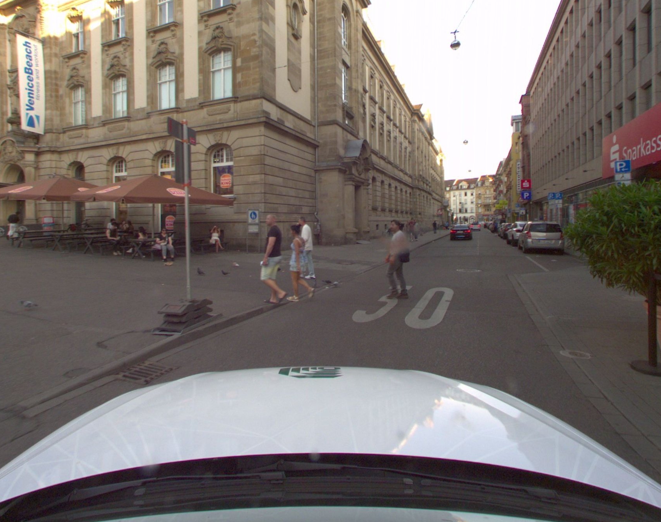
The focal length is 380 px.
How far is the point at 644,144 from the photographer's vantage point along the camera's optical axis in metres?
14.8

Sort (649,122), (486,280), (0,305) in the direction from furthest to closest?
1. (649,122)
2. (486,280)
3. (0,305)

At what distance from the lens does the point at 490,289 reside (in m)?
9.23

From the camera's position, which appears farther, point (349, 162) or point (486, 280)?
point (349, 162)

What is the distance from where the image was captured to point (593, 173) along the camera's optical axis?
84.0ft

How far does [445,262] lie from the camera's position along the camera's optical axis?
15473 mm

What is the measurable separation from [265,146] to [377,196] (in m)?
18.7

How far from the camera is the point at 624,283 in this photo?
4571 millimetres

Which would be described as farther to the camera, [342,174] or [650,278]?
[342,174]

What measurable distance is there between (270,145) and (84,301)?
13.0m

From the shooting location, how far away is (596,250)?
14.8 feet

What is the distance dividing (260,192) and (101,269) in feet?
27.5

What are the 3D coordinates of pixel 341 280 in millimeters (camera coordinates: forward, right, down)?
(10901, 265, 520)

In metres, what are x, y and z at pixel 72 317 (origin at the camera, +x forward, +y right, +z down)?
(5.92, -4.18, 0.89)

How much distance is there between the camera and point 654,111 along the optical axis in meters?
13.8

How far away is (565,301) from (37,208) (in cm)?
2906

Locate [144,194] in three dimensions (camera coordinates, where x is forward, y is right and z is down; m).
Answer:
(13.56, -7.04, -2.46)

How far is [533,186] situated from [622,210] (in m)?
53.5

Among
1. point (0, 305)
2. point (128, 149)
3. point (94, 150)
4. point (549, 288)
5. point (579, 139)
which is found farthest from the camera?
point (579, 139)

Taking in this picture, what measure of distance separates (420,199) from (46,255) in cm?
5020

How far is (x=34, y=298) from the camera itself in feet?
23.4

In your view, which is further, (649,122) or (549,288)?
(649,122)

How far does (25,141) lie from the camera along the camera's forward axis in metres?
22.5
